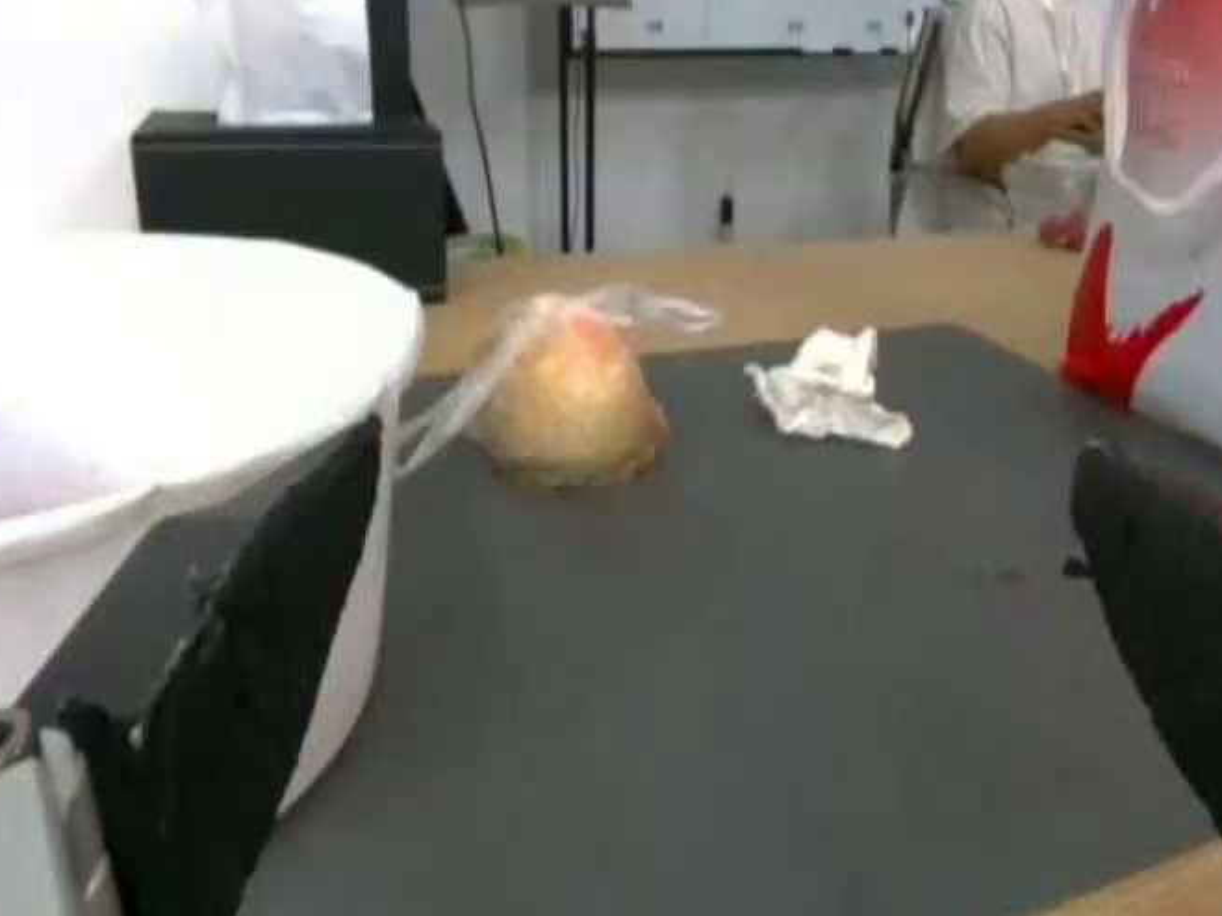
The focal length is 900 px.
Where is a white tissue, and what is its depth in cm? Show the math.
Pixel: (818, 394)
Edges: (774, 422), (874, 383)
Size in pixels = √((874 - 774)² + (422 - 383)²) = 107 px
Actual size ≈ 5.4 cm
Depth = focal length · actual size / size in pixels = 900 · 5.4 / 107 = 45.4 cm
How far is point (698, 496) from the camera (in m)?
0.427
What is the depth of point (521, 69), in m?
3.059
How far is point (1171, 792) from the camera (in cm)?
28.1
